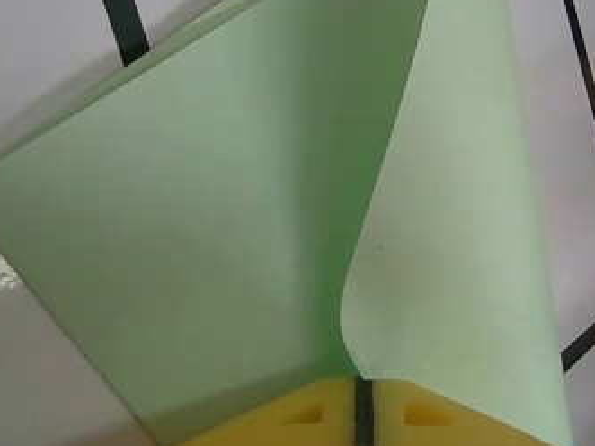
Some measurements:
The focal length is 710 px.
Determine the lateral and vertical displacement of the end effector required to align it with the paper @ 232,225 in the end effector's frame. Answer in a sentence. Shift 0.7 inches left and 0.9 inches up.
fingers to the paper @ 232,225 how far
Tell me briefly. 1.2 inches away.
